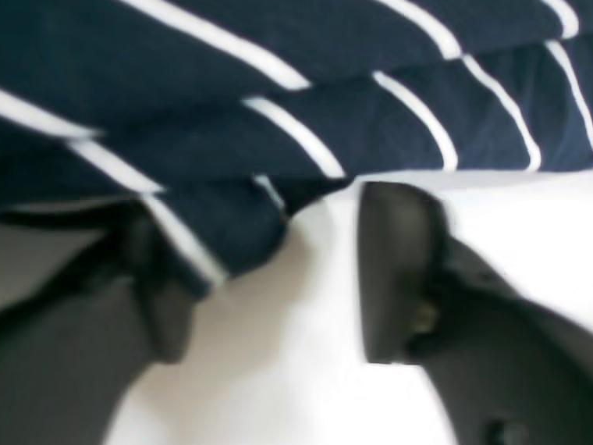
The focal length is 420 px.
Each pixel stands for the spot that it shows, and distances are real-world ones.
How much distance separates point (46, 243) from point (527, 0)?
0.438 ft

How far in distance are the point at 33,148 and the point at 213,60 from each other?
0.119 feet

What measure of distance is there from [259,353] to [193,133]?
0.212ft

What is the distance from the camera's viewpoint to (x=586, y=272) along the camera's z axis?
0.523 ft

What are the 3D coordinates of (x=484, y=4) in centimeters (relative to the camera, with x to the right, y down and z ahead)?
(4.4, -5.1, 10.1)

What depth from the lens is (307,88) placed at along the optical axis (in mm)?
89

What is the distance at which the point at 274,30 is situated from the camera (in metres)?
0.082

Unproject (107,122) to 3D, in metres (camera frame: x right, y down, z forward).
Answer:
(-0.034, -0.018, 0.076)

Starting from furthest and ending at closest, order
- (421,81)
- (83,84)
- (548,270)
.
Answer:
1. (548,270)
2. (421,81)
3. (83,84)

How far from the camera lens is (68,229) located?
4.08 inches

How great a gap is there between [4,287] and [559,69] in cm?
16.3

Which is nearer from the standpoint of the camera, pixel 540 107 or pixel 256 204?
pixel 256 204

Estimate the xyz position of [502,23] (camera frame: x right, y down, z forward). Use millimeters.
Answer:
(50, -48, 104)

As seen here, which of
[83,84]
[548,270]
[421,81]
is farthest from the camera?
[548,270]

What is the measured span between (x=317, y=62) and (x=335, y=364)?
0.268 ft

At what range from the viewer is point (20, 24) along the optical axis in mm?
69

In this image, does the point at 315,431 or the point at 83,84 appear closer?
the point at 83,84

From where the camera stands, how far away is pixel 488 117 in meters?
0.117

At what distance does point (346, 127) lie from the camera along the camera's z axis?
0.096 meters

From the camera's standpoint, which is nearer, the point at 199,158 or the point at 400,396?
the point at 199,158

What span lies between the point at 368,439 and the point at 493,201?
0.304 feet

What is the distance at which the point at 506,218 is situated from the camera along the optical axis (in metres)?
0.155

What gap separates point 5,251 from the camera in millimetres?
103
